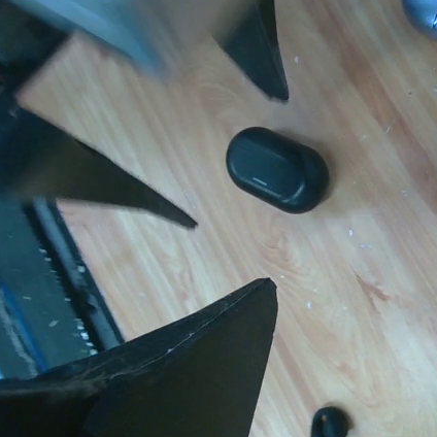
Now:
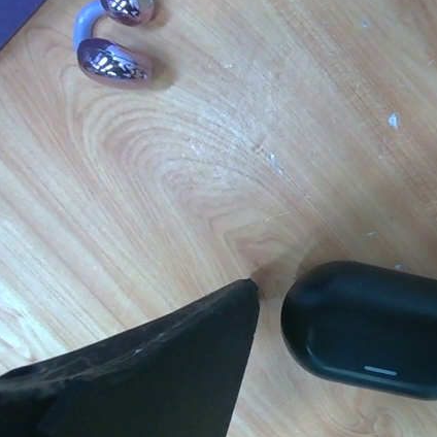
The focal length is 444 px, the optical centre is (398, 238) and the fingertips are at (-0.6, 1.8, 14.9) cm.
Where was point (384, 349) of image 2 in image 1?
[264, 170]
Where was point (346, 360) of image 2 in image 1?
[245, 172]
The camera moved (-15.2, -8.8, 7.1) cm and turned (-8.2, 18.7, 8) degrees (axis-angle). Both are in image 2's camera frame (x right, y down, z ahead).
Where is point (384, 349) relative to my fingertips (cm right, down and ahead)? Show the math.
Same point in image 1: (264, 170)
Lens distortion: small
Corrected for the turn = (264, 170) rotated by (8.2, -18.7, -8) degrees = (57, 119)
Parallax in x = 57 - 384 = -327 px
Pixels from centre = 57 - 398 = -341 px
Depth = (focal length * move right - pixels from centre * move ahead) / parallax = (444 * (-15.2) - (-341) * 7.1) / (-327) = (-6748.8 - (-2421.1)) / (-327) = -4327.7 / (-327) = 13.2 cm
Right of the camera = (x - centre x) * depth / focal length = (384 - 398) * 13.2 / 444 = -0.4 cm
Down from the camera = (y - centre y) * depth / focal length = (349 - 238) * 13.2 / 444 = 3.3 cm
Offset = (right, down, depth) - fingertips = (-0.4, 3.3, 13.2) - (-0.6, 1.8, 14.9) = (0.2, 1.5, -1.7) cm
Is that point where the fingertips would close? yes
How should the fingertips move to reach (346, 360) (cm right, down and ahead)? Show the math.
Same point in image 1: (245, 172)
Lens distortion: small
Corrected for the turn = (245, 172) rotated by (8.2, -18.7, -8) degrees = (30, 124)
Parallax in x = 30 - 346 = -316 px
Pixels from centre = 30 - 398 = -368 px
Depth = (focal length * move right - pixels from centre * move ahead) / parallax = (444 * (-15.2) - (-368) * 7.1) / (-316) = (-6748.8 - (-2612.8)) / (-316) = -4136 / (-316) = 13.1 cm
Right of the camera = (x - centre x) * depth / focal length = (346 - 398) * 13.1 / 444 = -1.5 cm
Down from the camera = (y - centre y) * depth / focal length = (360 - 238) * 13.1 / 444 = 3.6 cm
Offset = (right, down, depth) - fingertips = (-1.5, 3.6, 13.1) - (-0.6, 1.8, 14.9) = (-0.9, 1.8, -1.8) cm
Is that point where the fingertips would close? maybe
